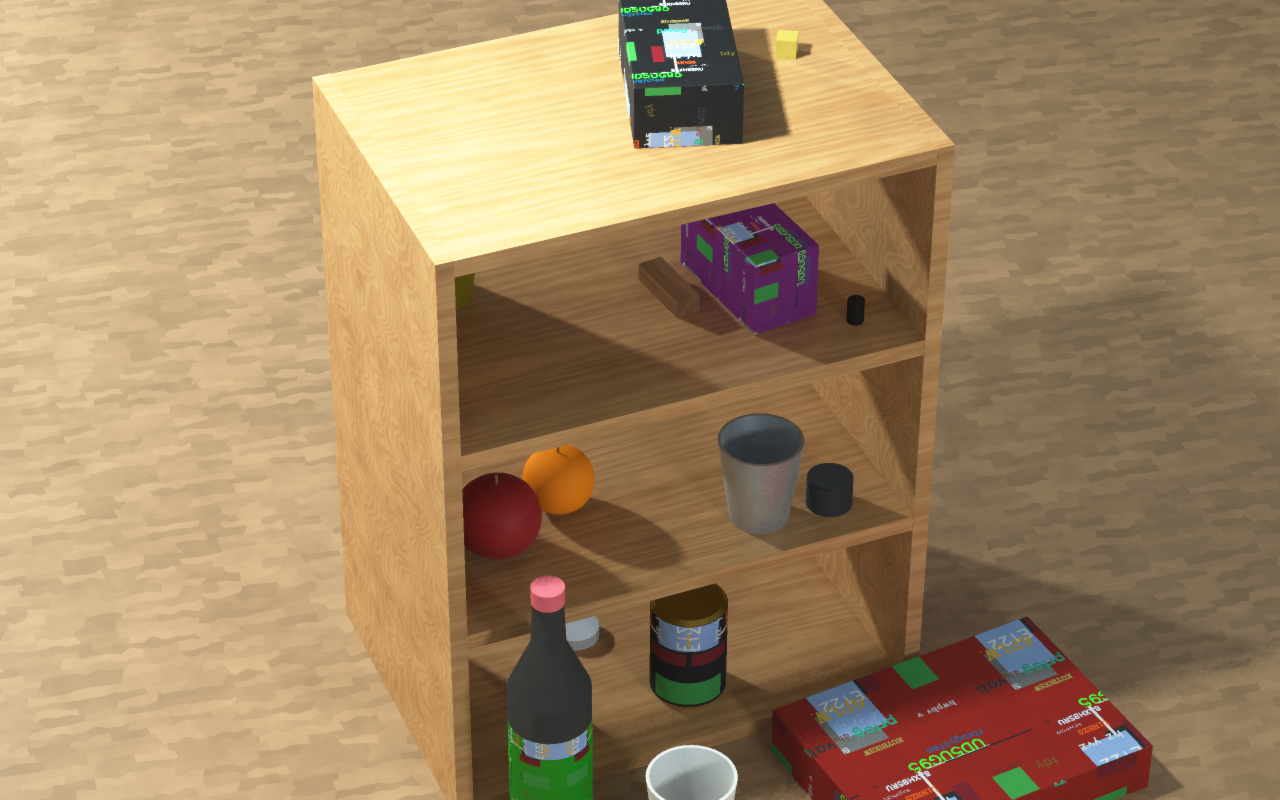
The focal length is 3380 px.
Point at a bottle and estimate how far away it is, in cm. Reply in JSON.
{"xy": [549, 708], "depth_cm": 298.1}
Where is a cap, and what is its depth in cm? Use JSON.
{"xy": [829, 489], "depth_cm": 313.6}
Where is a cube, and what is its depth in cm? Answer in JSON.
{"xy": [786, 44], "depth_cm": 302.0}
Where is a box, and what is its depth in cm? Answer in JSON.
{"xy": [755, 265], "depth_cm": 299.1}
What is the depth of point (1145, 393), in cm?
367.5
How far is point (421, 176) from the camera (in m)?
2.872
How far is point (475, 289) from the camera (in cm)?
309.3
